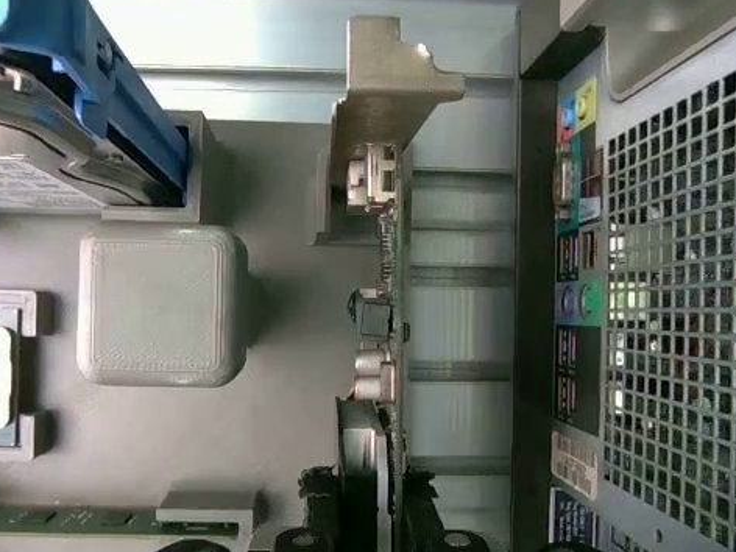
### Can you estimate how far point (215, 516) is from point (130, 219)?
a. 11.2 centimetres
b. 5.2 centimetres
a.

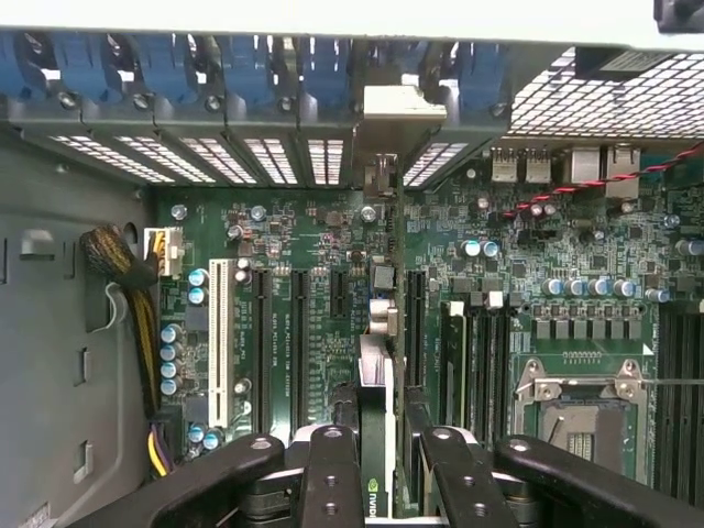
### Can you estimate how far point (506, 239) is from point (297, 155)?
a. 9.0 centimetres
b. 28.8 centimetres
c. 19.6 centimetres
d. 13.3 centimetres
d.

